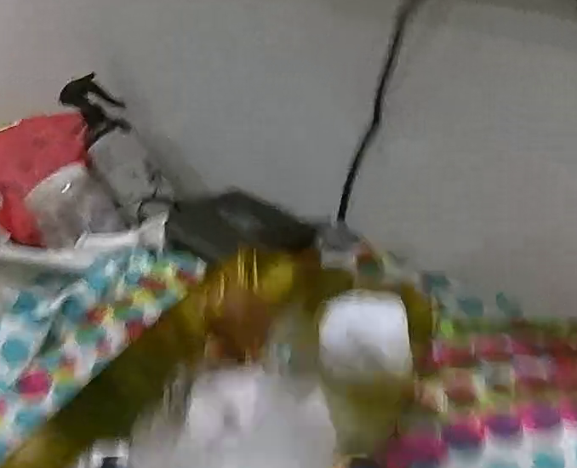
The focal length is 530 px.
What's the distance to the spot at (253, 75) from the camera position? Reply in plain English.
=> It's roughly 48 cm from the lens.
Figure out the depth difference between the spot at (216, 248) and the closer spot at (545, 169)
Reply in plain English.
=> By about 7 cm.
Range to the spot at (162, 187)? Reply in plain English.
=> Somewhere near 55 cm.
